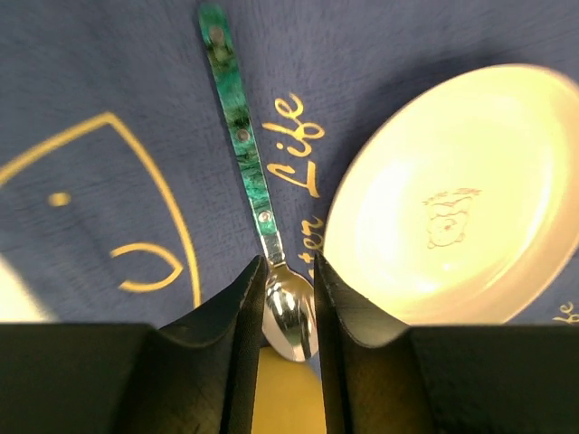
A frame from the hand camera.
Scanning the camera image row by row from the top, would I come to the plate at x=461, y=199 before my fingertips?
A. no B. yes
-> B.
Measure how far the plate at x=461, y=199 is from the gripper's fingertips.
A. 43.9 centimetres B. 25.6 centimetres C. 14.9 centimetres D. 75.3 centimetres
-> C.
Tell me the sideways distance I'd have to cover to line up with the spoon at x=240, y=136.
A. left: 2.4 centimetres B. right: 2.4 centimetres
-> A.
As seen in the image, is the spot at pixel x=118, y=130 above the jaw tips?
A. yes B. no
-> A.
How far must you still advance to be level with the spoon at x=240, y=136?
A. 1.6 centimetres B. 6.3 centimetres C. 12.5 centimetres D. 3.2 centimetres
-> B.
